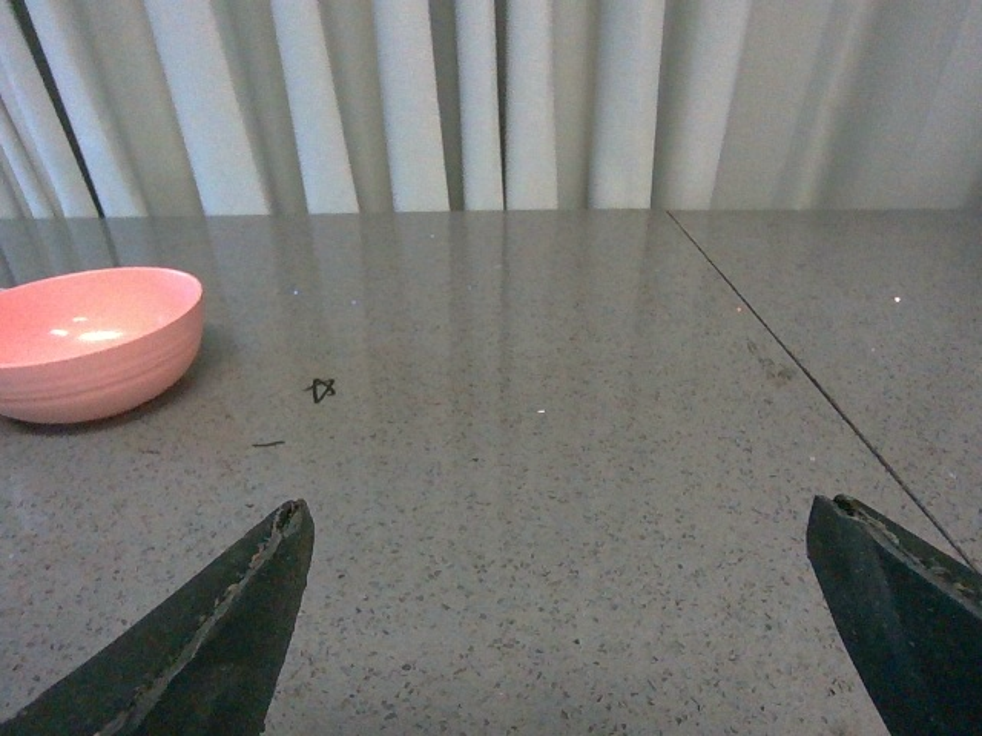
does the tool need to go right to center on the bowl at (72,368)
No
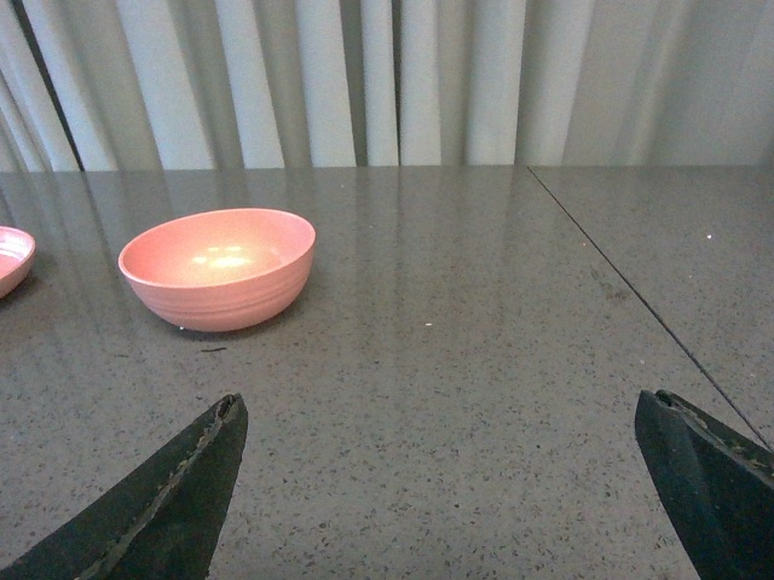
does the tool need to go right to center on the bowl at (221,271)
No
